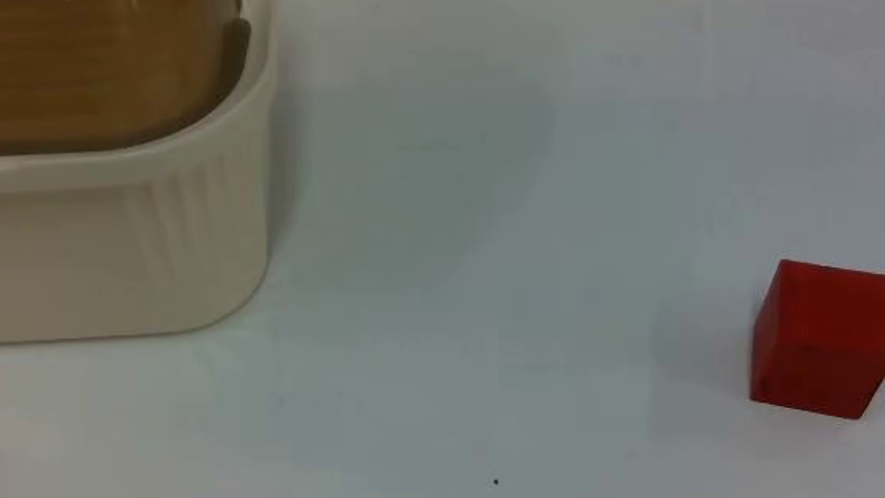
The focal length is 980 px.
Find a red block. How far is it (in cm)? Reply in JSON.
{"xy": [816, 339], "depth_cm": 42.8}
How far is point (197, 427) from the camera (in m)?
0.47
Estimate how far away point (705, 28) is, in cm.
66.8
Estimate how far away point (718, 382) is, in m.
0.47
